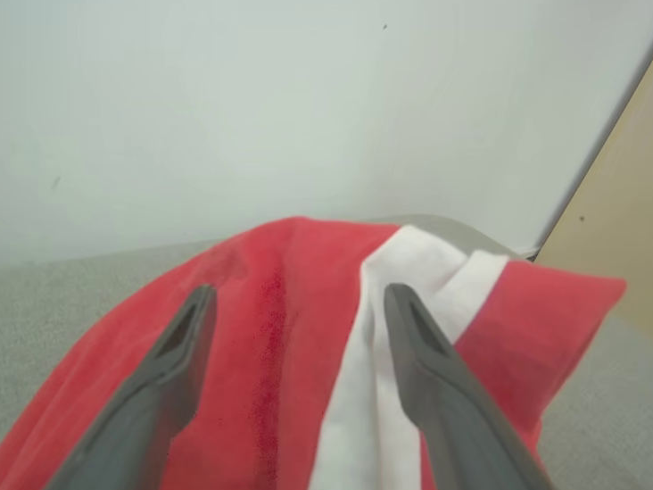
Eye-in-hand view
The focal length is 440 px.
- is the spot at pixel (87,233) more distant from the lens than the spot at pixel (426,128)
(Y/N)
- N.
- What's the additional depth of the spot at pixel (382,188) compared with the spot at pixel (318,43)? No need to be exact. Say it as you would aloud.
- Two hundred two millimetres.
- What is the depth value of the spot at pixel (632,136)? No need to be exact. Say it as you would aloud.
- Nine hundred eighty-nine millimetres.
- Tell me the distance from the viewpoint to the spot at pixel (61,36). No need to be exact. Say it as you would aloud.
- Three hundred fifty-seven millimetres.
